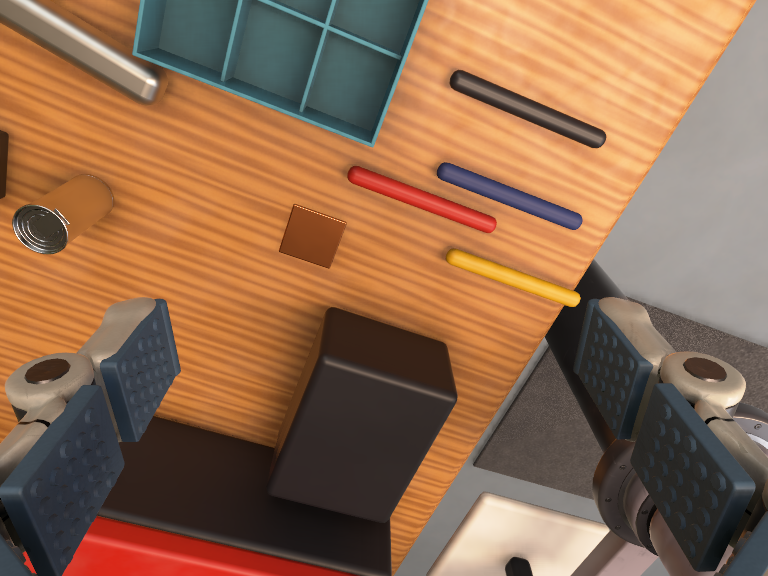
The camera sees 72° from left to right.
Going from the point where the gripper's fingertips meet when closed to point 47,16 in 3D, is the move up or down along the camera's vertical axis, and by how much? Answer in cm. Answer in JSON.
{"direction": "up", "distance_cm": 20.2}

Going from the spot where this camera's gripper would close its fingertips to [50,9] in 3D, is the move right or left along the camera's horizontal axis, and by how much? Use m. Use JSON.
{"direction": "left", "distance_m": 0.234}

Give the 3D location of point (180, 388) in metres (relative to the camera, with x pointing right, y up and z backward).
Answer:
(-0.217, -0.107, -0.563)

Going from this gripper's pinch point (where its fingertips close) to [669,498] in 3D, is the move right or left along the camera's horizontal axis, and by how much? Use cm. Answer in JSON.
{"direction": "right", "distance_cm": 5.5}

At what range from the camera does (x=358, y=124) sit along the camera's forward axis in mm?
433

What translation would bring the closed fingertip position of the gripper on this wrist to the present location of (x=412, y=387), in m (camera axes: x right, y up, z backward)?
(0.026, -0.074, -0.315)

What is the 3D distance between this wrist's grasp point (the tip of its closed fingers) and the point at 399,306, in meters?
0.380

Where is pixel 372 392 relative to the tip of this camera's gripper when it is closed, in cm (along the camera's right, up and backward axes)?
(-0.9, -7.8, -31.6)

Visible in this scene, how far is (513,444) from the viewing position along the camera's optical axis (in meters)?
1.628

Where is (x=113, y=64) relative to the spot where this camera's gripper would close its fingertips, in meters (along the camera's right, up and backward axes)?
(-0.196, 0.175, -0.245)

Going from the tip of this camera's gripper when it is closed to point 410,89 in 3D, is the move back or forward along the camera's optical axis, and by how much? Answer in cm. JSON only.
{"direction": "forward", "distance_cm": 28.4}

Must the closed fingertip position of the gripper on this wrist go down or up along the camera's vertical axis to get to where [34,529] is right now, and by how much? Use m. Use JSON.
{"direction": "down", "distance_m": 0.026}

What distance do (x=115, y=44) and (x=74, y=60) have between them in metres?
0.031

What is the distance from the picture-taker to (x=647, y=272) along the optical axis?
137.2 centimetres

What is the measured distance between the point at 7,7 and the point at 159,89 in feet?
0.351

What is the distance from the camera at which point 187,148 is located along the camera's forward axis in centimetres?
44.4

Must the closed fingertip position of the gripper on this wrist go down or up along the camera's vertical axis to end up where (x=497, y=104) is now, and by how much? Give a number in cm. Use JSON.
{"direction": "up", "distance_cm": 15.7}

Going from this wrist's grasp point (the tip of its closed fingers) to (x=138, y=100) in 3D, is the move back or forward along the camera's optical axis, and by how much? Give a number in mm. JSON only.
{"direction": "forward", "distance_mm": 259}

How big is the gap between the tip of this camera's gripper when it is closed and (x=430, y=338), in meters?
0.395

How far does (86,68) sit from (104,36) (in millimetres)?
27
